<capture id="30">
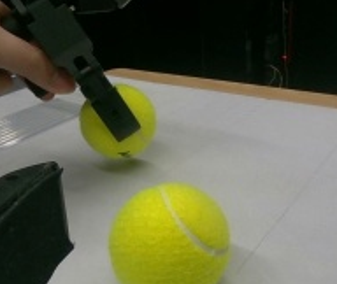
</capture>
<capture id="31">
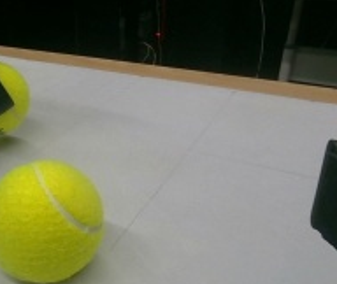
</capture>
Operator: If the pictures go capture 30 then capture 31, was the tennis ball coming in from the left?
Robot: No.
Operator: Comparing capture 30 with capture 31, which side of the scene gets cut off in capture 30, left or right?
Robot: Right.
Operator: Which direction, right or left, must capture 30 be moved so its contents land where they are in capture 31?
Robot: Left.
